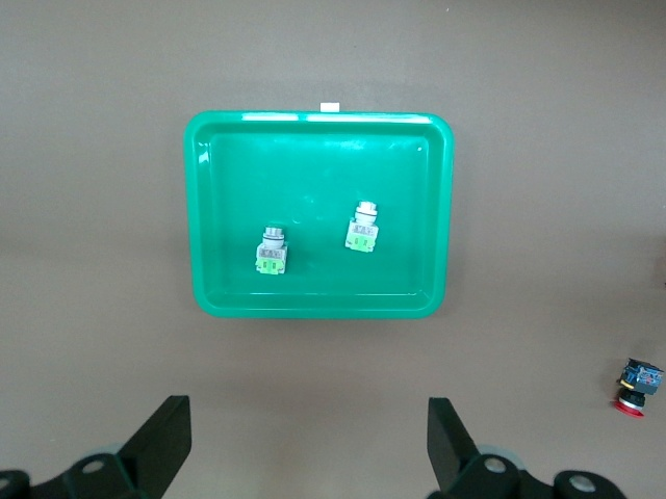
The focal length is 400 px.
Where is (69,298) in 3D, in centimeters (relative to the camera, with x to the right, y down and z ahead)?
(-37.4, 6.3, 56.0)

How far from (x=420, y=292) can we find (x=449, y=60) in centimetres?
30.1

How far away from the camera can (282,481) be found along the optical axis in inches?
24.61

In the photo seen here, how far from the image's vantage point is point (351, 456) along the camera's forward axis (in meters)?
0.62

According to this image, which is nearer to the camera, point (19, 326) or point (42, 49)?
point (42, 49)

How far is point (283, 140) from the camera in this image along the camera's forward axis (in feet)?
1.71

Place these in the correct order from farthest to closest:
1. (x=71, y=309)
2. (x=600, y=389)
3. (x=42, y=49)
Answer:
(x=600, y=389), (x=71, y=309), (x=42, y=49)

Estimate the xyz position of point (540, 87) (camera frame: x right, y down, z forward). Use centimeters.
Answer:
(26.1, -21.2, 51.0)

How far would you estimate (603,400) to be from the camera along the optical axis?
0.60m

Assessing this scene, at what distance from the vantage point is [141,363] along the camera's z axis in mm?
581

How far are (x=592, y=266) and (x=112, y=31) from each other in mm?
700

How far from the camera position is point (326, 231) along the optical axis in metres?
0.55

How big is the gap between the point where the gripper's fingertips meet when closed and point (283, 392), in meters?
0.46

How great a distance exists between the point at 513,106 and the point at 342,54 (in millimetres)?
228

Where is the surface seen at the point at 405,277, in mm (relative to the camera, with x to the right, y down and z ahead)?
(96, 32, 560)

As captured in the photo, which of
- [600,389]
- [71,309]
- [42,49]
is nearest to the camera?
[42,49]

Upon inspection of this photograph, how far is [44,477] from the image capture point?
618mm

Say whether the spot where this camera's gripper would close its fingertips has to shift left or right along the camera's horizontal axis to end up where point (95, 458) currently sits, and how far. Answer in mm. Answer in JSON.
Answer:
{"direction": "left", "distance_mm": 53}

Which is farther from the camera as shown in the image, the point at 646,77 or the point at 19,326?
the point at 19,326

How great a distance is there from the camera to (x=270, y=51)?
0.50 metres

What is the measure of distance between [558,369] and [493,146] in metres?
0.34

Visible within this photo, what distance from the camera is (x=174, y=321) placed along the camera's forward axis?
569 millimetres

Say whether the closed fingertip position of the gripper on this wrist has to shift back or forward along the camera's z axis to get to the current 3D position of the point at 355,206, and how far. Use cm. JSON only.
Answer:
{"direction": "forward", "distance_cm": 37.5}

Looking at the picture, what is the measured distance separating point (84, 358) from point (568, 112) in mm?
746

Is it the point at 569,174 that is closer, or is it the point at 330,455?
the point at 569,174

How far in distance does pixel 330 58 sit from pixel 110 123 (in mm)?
292

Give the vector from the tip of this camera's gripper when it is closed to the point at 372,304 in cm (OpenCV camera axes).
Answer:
(5.9, 0.6, 38.3)
